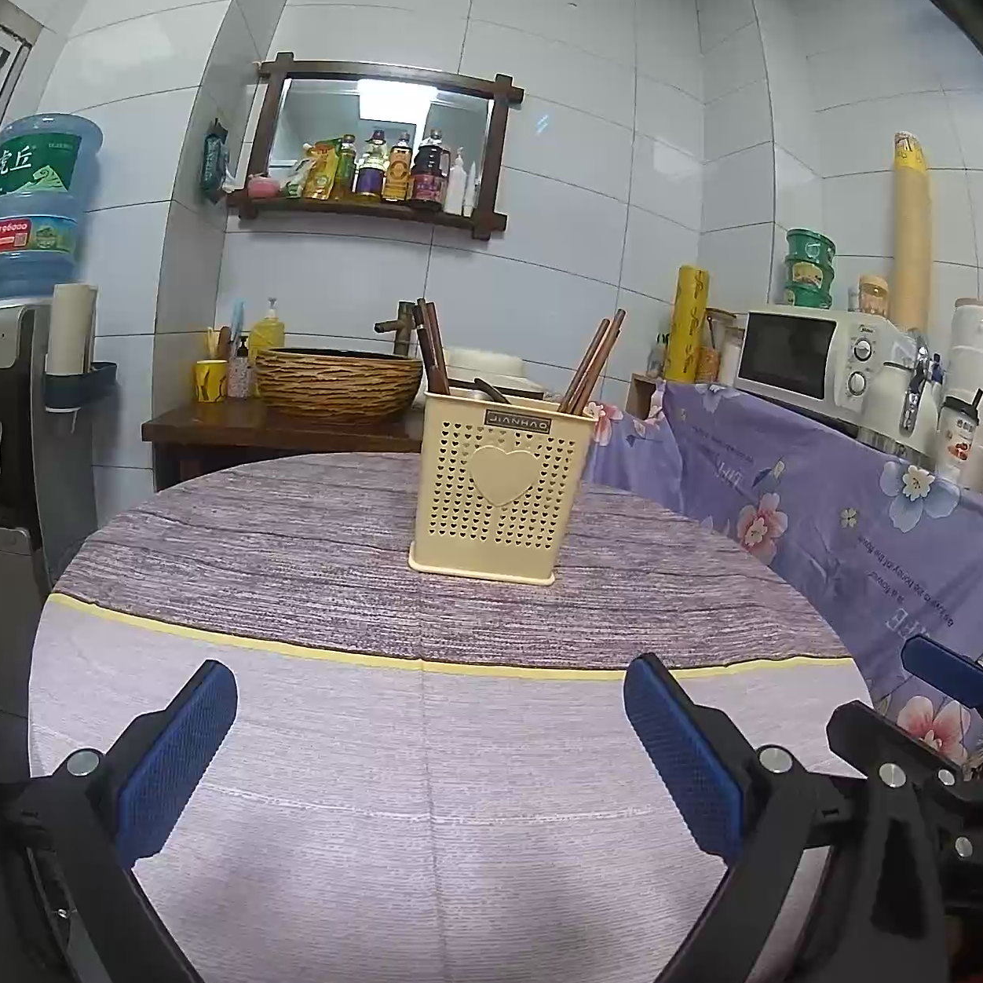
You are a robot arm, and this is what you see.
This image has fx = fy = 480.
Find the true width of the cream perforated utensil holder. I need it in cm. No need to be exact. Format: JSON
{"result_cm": 13}
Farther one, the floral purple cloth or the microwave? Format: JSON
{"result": "microwave"}
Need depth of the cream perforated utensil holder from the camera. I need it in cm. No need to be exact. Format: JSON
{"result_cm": 38}
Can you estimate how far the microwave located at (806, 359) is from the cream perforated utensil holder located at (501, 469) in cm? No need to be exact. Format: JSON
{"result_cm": 94}
